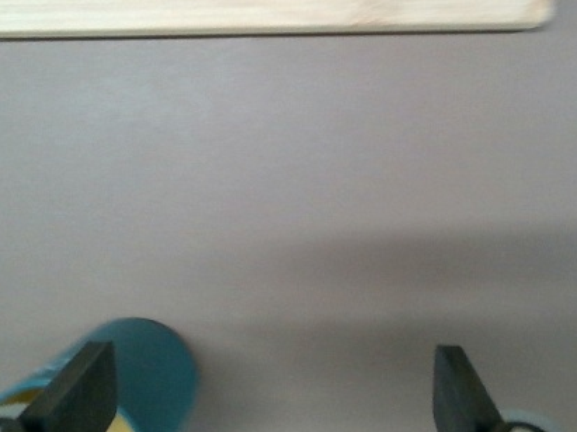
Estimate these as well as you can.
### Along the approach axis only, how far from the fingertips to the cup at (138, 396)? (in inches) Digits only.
3.3

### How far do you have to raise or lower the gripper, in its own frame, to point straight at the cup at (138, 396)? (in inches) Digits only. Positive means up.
-2.4

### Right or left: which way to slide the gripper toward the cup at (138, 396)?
left

